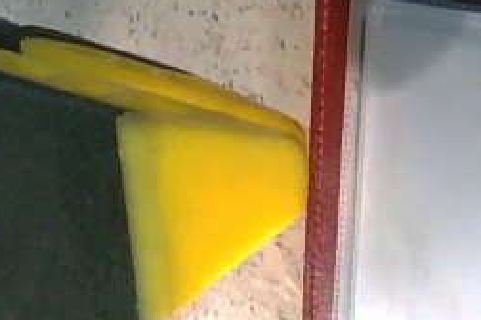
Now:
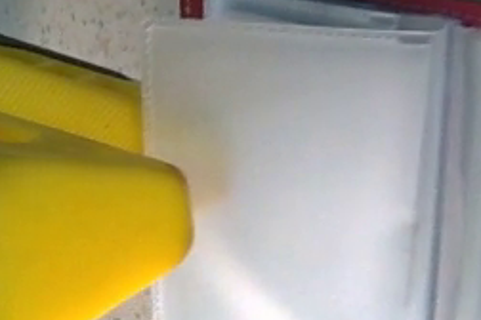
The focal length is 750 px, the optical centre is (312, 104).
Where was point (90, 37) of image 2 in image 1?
[197, 30]
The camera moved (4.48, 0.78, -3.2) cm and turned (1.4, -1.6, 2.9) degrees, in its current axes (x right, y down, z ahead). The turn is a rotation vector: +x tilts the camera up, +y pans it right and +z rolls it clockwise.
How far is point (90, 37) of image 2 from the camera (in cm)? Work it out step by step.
In image 1: (197, 30)
Lens distortion: small
Corrected for the turn = (197, 30) rotated by (-1.4, 1.6, -2.9) degrees = (215, 54)
Parallax in x = 215 − 90 = 125 px
Pixels from centre = 215 − 312 = -97 px
Depth = (focal length × move right − pixels from centre × move ahead) ÷ parallax = (750 × 4.48 − (-97) × (-3.2)) ÷ 125 = (3360 − 310.4) ÷ 125 = 3049.6 ÷ 125 = 24.4 cm
